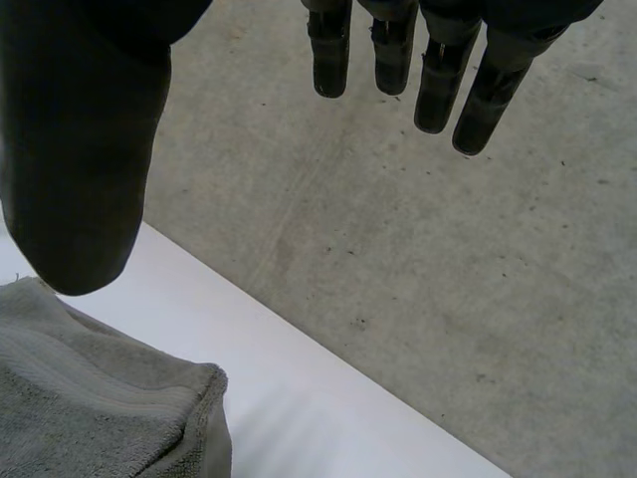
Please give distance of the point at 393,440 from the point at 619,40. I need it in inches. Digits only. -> 24.8
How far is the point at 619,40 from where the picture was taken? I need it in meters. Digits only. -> 0.536
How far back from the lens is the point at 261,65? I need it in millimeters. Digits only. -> 711
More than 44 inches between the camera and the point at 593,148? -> nope
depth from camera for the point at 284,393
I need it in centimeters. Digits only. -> 50.5
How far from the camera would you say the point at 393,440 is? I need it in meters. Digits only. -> 0.529
